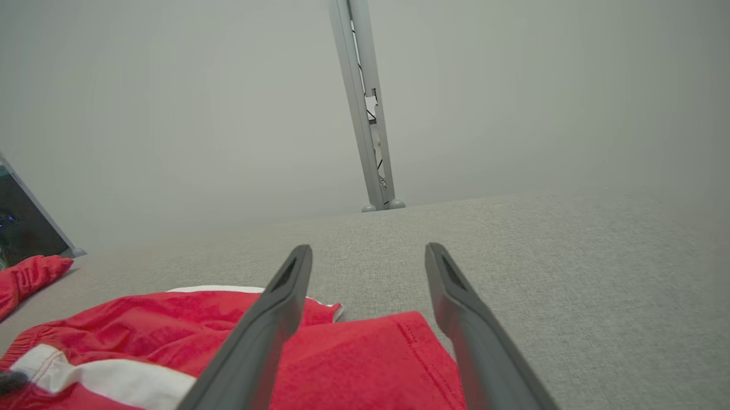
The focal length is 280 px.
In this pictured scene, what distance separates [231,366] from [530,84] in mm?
669

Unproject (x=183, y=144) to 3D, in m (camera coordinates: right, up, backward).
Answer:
(-0.430, 0.146, -0.668)

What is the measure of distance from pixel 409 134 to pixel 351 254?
39.8 cm

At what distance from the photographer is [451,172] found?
26.01 inches

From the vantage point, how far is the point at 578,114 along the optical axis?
56.7cm

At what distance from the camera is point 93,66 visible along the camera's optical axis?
58.8 centimetres

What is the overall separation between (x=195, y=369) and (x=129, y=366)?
3.5 centimetres

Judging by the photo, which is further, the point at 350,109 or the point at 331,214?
the point at 331,214

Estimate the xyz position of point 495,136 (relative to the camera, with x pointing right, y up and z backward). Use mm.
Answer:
(286, 151, -609)

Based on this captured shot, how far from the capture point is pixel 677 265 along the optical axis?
22.0 cm

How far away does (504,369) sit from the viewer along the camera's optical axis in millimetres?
62

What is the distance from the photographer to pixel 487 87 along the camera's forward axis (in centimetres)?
56.4

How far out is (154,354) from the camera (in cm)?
19.4

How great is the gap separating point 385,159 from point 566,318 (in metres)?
0.508

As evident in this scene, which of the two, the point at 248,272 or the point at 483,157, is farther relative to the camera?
the point at 483,157

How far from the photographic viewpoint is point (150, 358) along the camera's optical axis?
7.50 inches

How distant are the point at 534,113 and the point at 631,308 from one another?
19.45 inches

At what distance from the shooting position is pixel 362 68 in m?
0.574

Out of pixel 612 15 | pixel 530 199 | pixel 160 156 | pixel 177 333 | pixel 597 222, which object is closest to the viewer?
pixel 177 333

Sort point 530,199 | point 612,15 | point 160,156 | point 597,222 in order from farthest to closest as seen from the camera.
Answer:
point 160,156 > point 612,15 > point 530,199 > point 597,222

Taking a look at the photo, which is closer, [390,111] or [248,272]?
[248,272]

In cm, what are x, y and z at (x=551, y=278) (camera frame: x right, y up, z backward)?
(15.7, -6.1, -23.3)
